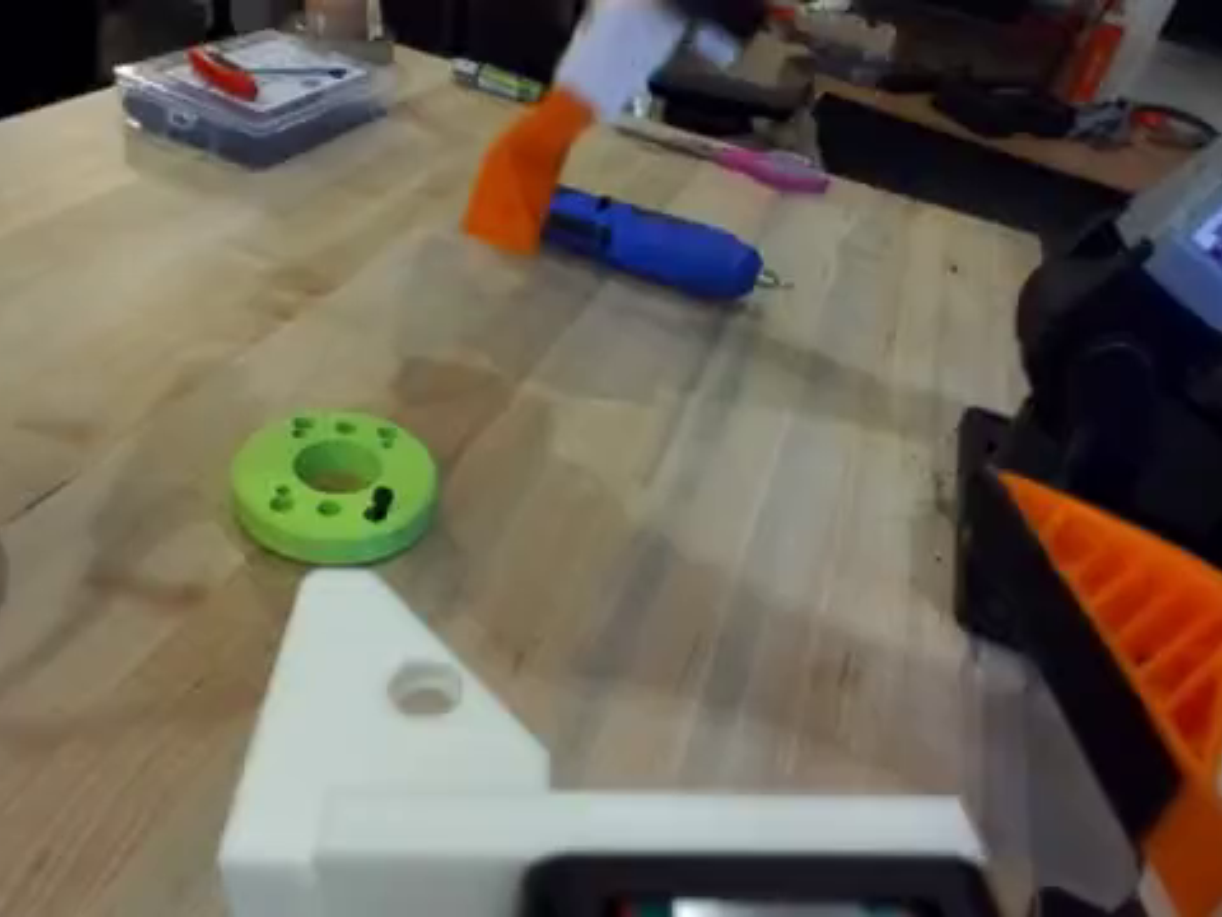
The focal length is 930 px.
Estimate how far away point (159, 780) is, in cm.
29.8
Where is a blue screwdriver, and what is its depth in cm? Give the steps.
Position in the image: (655, 248)
Edge pixels: (645, 281), (662, 215)
Size in the image = √((662 - 645)² + (281 - 215)²) = 68 px
Physical size ≈ 4.6 cm
Depth = focal length · physical size / size in the image = 930 · 4.6 / 68 = 62.9 cm
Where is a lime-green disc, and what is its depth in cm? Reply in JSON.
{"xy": [339, 485], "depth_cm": 42.1}
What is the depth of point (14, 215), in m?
0.56
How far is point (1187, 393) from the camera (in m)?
0.38
